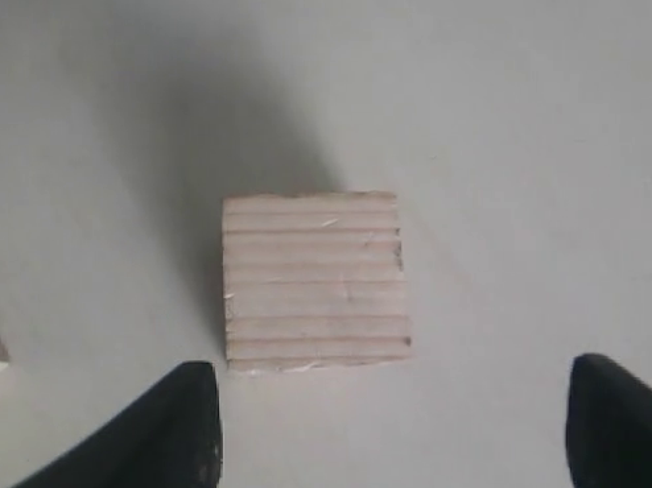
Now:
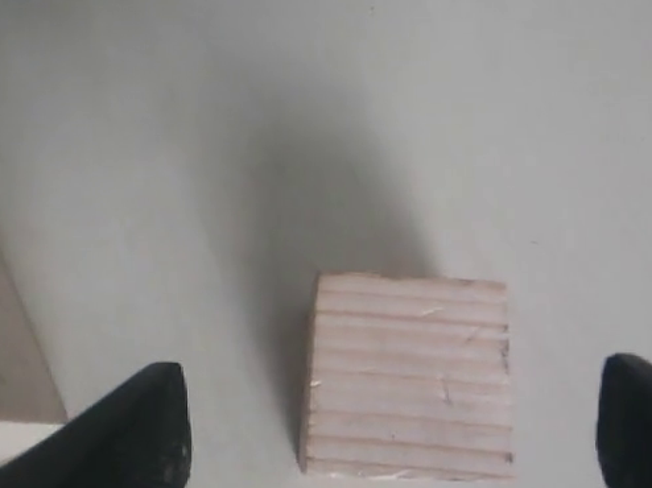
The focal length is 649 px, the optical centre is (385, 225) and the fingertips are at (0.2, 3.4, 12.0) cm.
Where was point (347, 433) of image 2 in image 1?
[262, 335]
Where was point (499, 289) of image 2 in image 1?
[390, 198]
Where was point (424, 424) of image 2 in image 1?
[330, 320]
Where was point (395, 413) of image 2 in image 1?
[304, 314]
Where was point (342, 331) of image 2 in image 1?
[249, 248]
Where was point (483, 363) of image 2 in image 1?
[379, 263]
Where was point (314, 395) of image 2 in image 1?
[229, 305]
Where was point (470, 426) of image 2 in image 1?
[371, 318]
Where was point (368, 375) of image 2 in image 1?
[277, 283]
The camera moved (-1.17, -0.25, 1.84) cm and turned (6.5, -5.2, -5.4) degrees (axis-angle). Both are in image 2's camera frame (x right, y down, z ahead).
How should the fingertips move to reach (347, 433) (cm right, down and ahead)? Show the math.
Same point in image 1: (262, 335)
Lens distortion: small
Without the rotation = (262, 335) rotated by (-6.5, 5.2, 5.4) degrees = (306, 401)
Parallax in x = 306 − 347 = -41 px
Pixels from centre = 306 − 385 = -79 px
Depth = (focal length × move right − pixels from centre × move ahead) ÷ parallax = (649 × (-1.17) − (-79) × 1.84) ÷ (-41) = (-759.33 − (-145.36)) ÷ (-41) = -613.97 ÷ (-41) = 15.0 cm
Right of the camera = (x − centre x) × depth ÷ focal length = (347 − 385) × 15.0 ÷ 649 = -0.9 cm
Down from the camera = (y − centre y) × depth ÷ focal length = (433 − 225) × 15.0 ÷ 649 = 4.8 cm
Offset = (right, down, depth) − fingertips = (-0.9, 4.8, 15.0) − (0.2, 3.4, 12.0) = (-1.1, 1.4, 3.0) cm
Would closing now pinch that exact spot? no
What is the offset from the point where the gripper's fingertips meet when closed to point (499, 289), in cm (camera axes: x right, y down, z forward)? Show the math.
Same point in image 1: (390, 198)
Lens distortion: small
Without the rotation = (390, 198) rotated by (-6.5, 5.2, 5.4) degrees = (448, 275)
Parallax in x = 448 − 499 = -51 px
Pixels from centre = 448 − 385 = 63 px
Depth = (focal length × move right − pixels from centre × move ahead) ÷ parallax = (649 × (-1.17) − 63 × 1.84) ÷ (-51) = (-759.33 − 115.92) ÷ (-51) = -875.25 ÷ (-51) = 17.2 cm
Right of the camera = (x − centre x) × depth ÷ focal length = (499 − 385) × 17.2 ÷ 649 = 3.0 cm
Down from the camera = (y − centre y) × depth ÷ focal length = (289 − 225) × 17.2 ÷ 649 = 1.7 cm
Offset = (right, down, depth) − fingertips = (3.0, 1.7, 17.2) − (0.2, 3.4, 12.0) = (2.8, -1.7, 5.2) cm
Would closing now pinch that exact spot? no
